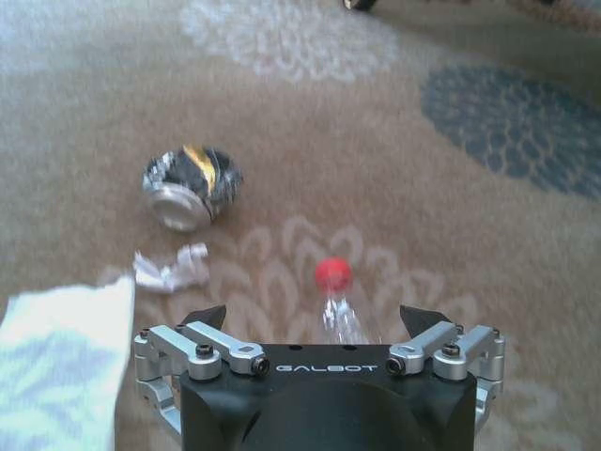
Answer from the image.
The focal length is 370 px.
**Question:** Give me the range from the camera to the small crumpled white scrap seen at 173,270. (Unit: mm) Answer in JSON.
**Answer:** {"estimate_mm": 338}

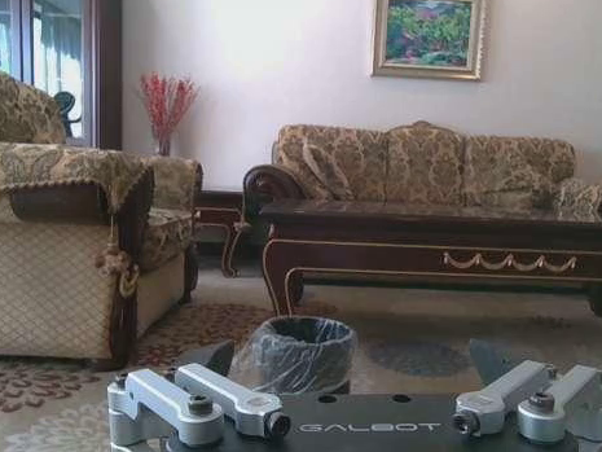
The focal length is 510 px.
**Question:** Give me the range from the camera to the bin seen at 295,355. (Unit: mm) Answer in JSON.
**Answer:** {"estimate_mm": 1111}

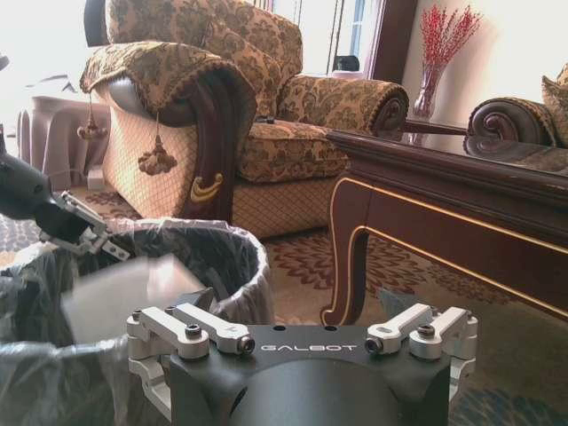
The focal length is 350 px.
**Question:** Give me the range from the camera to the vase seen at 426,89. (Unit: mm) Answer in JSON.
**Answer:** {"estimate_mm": 2544}

